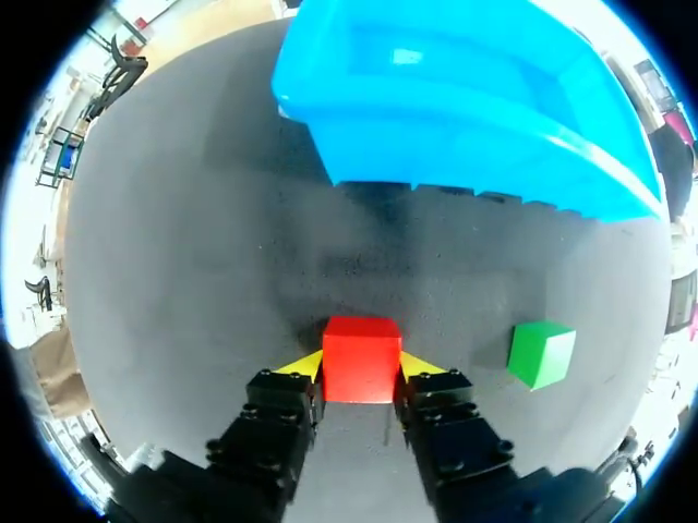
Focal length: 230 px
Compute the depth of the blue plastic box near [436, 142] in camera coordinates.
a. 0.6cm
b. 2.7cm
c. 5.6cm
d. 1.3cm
c.
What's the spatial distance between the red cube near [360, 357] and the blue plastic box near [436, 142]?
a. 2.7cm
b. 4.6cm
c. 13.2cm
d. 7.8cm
d.
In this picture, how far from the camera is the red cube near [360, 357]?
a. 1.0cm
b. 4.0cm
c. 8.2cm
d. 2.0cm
c.
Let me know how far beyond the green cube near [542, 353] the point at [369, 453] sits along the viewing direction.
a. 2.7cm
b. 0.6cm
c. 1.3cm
a.
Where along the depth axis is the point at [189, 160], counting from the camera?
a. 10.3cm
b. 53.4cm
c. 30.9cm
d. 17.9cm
a.
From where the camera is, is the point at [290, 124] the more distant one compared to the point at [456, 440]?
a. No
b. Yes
b.
